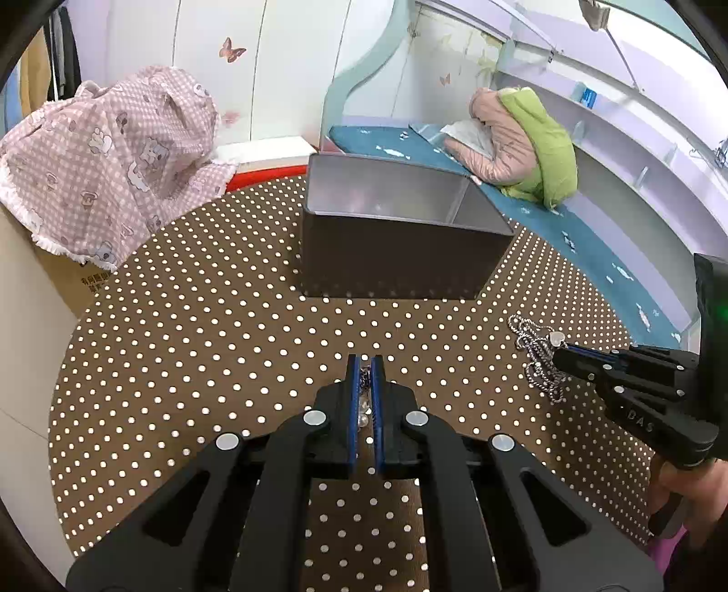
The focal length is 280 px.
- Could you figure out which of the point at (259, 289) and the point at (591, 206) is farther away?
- the point at (591, 206)
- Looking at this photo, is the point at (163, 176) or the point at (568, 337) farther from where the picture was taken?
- the point at (163, 176)
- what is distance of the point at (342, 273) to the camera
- approximately 17.9 centimeters
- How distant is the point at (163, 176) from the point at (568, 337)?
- approximately 102.1 centimeters
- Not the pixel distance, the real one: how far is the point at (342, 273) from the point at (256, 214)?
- approximately 12.9 centimeters
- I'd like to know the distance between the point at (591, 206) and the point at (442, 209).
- approximately 158.9 centimeters
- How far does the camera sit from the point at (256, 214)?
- approximately 24.7 centimeters
